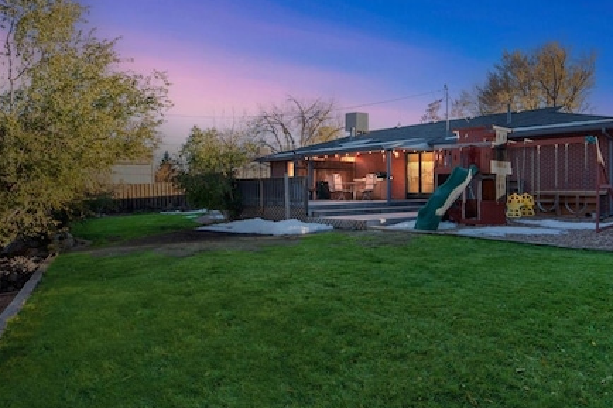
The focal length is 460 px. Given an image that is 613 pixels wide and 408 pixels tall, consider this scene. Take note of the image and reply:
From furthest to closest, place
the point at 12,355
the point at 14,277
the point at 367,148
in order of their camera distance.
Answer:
the point at 367,148 > the point at 14,277 > the point at 12,355

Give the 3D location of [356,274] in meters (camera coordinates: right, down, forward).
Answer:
(0.66, 0.90, 5.79)

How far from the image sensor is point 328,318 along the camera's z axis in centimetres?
404

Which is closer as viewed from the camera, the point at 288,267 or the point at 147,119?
the point at 288,267

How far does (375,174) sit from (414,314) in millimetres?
16292

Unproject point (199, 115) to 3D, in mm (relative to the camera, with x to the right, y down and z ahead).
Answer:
(-7222, -6181, 32781)

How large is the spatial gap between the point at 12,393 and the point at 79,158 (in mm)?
5811

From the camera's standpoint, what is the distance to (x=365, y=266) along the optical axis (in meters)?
6.34

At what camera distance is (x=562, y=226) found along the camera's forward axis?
35.6ft

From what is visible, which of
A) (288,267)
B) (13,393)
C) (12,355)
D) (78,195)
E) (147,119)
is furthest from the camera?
(147,119)

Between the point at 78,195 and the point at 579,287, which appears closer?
the point at 579,287

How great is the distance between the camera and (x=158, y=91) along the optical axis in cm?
1284

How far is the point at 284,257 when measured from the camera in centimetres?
752

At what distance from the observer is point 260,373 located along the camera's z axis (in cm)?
307

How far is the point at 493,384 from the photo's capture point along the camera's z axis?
2618 millimetres

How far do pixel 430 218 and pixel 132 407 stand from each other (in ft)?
29.0

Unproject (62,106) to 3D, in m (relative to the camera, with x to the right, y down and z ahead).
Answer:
(-4.04, -1.64, 8.23)

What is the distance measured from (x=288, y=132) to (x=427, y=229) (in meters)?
28.4

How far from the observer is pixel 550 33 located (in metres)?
28.6

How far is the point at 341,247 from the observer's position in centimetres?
829

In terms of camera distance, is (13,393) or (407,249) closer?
(13,393)

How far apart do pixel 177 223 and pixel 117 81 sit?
20.9 ft

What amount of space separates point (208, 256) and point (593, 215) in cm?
1152
